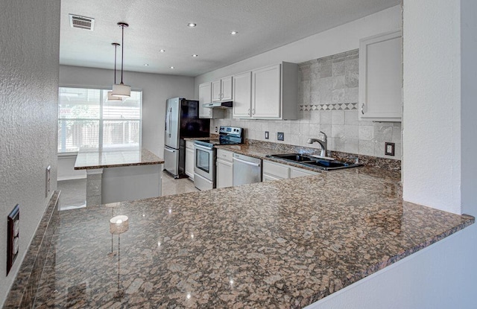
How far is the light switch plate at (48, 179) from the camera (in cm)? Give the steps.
Endpoints: (48, 165), (47, 197)
Physical size ~ 11.3 cm
Size in pixels = sqrt((48 - 47)**2 + (197 - 165)**2) = 32 px
Focal length ~ 270 px
Depth = focal length * physical size / size in pixels = 270 * 11.3 / 32 = 95.3 cm
